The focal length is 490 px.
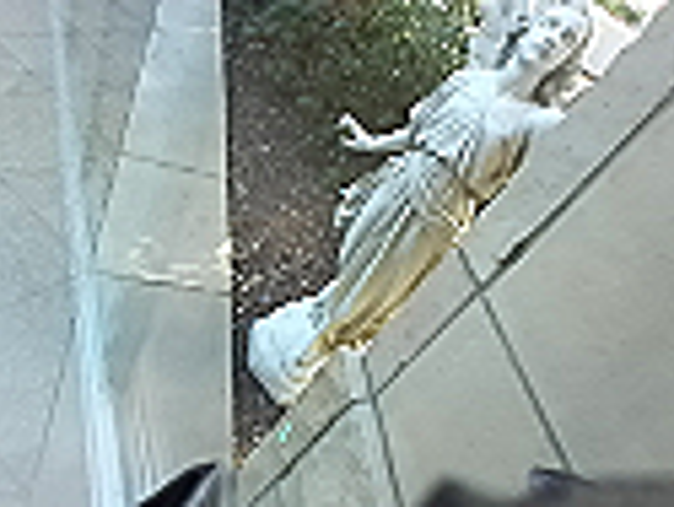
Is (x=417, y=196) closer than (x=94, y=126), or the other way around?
(x=417, y=196)

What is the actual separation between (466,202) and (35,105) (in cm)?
157.6

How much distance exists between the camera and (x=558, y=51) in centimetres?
99.9

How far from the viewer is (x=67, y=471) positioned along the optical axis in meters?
1.122

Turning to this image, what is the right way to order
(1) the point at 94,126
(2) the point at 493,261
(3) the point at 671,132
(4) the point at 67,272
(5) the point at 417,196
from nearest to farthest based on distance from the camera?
(3) the point at 671,132 → (2) the point at 493,261 → (5) the point at 417,196 → (4) the point at 67,272 → (1) the point at 94,126

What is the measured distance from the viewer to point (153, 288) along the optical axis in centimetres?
162.0

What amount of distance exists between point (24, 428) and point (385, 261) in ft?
3.120

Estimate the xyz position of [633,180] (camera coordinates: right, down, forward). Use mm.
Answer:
(274, -68, 467)

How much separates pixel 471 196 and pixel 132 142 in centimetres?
150.0

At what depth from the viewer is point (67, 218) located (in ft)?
4.965

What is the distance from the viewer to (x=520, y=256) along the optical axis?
1.826 feet

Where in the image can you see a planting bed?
(283, 218)

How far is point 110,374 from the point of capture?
4.283 feet

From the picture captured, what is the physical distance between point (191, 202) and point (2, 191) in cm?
66.7

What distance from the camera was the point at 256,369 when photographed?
5.204ft

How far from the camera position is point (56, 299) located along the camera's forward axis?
1341 millimetres

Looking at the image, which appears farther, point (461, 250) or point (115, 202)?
point (115, 202)

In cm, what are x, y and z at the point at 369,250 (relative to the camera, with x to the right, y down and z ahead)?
(7.6, -0.6, 117.1)

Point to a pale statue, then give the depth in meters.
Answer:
(434, 202), 1.046 meters
